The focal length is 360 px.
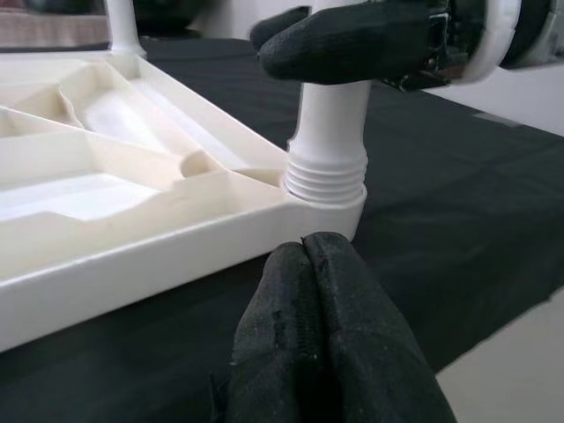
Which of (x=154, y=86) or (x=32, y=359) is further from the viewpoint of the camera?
(x=154, y=86)

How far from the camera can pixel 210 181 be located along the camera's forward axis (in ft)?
0.70

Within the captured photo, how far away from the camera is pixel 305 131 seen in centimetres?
19.8

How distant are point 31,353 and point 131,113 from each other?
0.930 ft

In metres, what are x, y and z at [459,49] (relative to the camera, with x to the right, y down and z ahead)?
(0.074, -0.070, 0.152)

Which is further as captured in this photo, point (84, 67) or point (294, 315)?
point (84, 67)

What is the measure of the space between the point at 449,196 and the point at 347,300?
0.28m

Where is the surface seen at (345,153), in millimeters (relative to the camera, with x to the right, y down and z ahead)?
(33, -33, 197)

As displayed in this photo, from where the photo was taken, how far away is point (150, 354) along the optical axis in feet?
0.50

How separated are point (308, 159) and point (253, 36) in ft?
0.24

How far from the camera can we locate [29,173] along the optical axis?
0.26 metres

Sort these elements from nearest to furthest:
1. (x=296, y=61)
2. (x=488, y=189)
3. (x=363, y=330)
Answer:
(x=363, y=330)
(x=296, y=61)
(x=488, y=189)

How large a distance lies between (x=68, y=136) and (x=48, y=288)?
0.562 feet

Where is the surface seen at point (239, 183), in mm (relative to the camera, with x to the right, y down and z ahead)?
(-28, -18, 221)

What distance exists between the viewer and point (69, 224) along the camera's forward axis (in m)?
0.17

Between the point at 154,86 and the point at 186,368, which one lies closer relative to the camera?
the point at 186,368

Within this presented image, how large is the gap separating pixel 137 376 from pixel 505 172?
37.5cm

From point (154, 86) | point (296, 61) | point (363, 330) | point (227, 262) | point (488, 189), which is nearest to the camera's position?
point (363, 330)

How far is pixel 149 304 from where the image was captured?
17.6cm

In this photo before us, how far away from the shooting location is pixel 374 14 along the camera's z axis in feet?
0.44

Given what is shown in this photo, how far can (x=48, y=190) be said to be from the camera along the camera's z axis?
251 mm

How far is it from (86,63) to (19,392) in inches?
17.13

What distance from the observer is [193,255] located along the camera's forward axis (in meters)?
0.18
